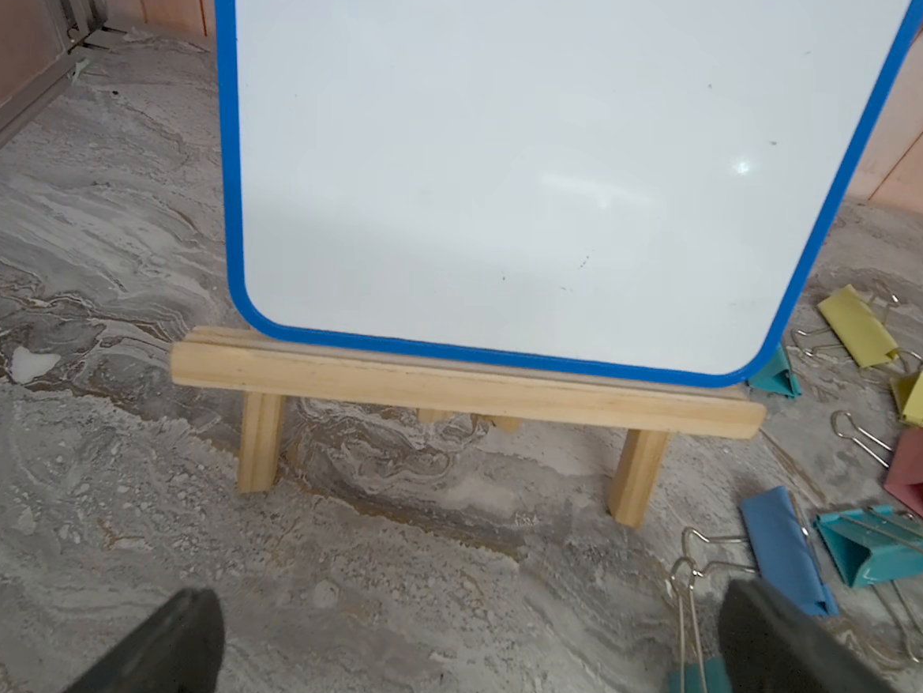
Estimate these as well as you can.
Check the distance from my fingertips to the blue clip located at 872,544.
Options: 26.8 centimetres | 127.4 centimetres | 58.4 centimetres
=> 26.8 centimetres
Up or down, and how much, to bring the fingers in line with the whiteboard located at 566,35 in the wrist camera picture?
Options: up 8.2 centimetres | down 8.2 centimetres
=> up 8.2 centimetres
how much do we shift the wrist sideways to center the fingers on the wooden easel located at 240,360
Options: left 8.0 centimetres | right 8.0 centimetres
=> left 8.0 centimetres
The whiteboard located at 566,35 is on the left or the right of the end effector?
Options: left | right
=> right
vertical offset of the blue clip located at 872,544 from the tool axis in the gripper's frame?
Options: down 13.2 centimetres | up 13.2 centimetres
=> down 13.2 centimetres
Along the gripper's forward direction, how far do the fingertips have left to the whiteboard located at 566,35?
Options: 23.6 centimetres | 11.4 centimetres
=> 11.4 centimetres
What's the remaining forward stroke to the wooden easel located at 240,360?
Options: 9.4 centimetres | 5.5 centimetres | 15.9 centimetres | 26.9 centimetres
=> 9.4 centimetres
